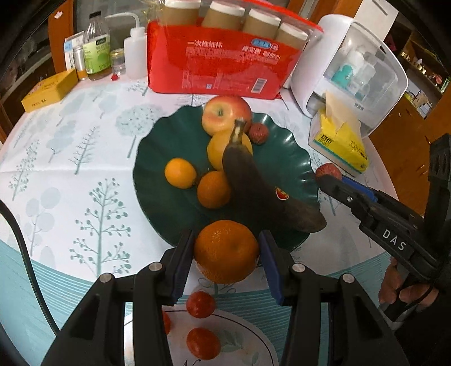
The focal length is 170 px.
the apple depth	20.5 centimetres
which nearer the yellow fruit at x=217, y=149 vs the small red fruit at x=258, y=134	The yellow fruit
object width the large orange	4.3 centimetres
